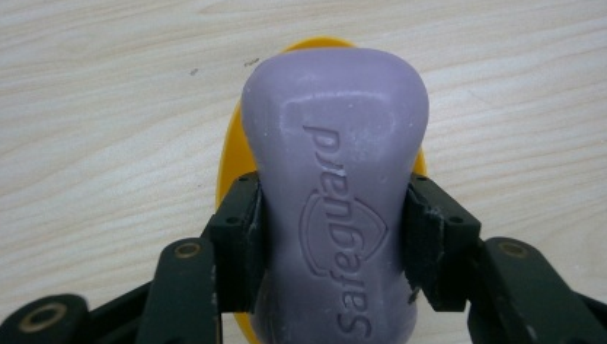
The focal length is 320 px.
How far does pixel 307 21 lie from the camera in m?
0.190

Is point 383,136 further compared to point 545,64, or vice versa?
point 545,64

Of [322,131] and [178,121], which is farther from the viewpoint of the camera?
[178,121]

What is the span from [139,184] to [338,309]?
140 millimetres

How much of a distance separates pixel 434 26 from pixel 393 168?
15.2 centimetres

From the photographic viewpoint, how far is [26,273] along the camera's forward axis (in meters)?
0.166

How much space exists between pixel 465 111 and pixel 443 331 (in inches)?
4.79

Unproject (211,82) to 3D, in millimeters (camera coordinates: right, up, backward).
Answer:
(-54, 52, -184)

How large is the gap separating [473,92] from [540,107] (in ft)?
0.131

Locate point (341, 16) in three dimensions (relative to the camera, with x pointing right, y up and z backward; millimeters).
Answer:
(23, 94, -191)

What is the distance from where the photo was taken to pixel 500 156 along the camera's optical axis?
178mm

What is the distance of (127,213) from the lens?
0.563 ft

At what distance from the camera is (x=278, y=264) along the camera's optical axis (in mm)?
85

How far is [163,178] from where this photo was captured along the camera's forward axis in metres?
0.175

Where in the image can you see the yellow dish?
(230, 178)

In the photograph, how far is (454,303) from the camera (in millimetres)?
75

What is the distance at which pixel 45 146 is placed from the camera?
0.581ft

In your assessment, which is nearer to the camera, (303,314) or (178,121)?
(303,314)
